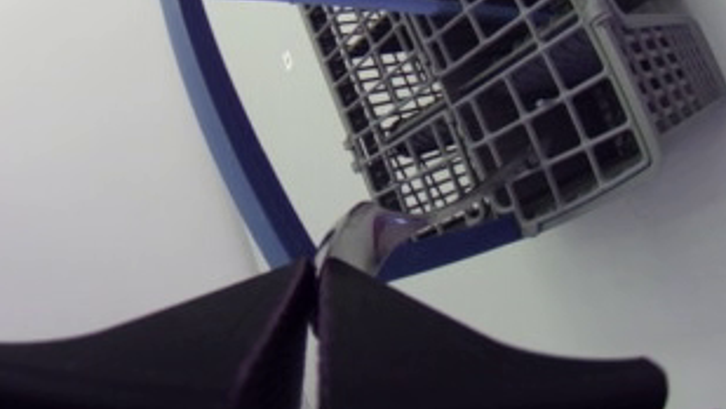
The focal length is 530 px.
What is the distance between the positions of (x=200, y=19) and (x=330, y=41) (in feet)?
0.39

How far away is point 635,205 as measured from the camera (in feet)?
0.90

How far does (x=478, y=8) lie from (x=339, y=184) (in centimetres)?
33.9

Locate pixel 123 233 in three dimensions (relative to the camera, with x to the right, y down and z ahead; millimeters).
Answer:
(-324, 47, 675)

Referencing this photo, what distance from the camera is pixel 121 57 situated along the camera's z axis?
0.72m

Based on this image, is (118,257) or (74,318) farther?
(118,257)

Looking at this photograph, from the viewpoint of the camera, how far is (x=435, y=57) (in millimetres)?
207

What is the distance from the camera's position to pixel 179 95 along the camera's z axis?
757 millimetres

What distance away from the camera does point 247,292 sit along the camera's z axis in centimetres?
8.5

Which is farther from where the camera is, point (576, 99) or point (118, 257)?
point (118, 257)

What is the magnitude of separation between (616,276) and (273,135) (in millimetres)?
415

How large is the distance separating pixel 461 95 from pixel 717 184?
15.1cm

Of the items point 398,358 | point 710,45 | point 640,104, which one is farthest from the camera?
point 710,45

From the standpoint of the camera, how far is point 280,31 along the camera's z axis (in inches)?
20.84

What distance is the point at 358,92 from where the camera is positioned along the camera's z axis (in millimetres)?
258

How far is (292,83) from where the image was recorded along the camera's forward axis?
0.53 metres

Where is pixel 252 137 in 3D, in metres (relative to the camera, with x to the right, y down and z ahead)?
(-0.033, -0.020, 0.156)

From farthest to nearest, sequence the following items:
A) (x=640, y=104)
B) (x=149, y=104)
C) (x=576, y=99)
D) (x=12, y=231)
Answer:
(x=149, y=104)
(x=12, y=231)
(x=576, y=99)
(x=640, y=104)

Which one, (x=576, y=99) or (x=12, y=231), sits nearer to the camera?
(x=576, y=99)

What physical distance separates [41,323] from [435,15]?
633 millimetres

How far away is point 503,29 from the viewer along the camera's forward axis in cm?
18.3

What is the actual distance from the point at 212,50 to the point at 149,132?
625 millimetres

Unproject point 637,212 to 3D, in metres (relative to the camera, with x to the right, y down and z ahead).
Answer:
(0.155, 0.009, 0.274)
